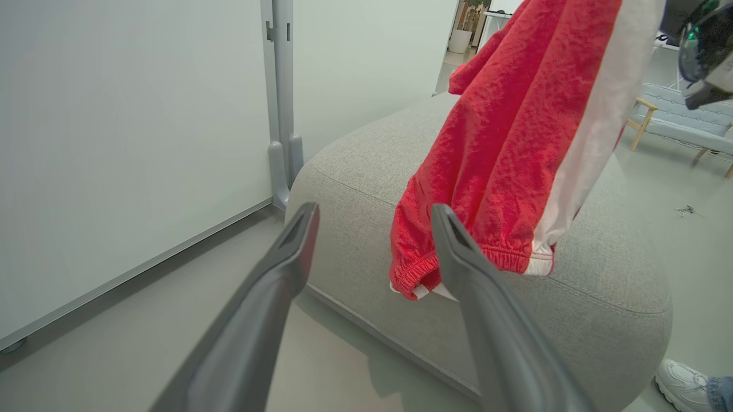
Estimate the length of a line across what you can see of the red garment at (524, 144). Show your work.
Real size ≈ 11.2 cm
Edge pixels: (449, 113), (599, 176)
Size in the image = √((599 - 449)² + (176 - 113)²) = 163 px
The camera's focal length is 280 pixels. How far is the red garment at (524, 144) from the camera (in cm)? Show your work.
Depth = focal length · real size / size in the image = 280 · 11.2 / 163 = 19.2 cm
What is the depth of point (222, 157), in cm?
59.6
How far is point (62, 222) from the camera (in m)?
0.399
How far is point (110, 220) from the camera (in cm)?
45.7
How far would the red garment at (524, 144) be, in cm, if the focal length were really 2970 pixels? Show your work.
Depth = focal length · real size / size in the image = 2970 · 11.2 / 163 = 204.1 cm
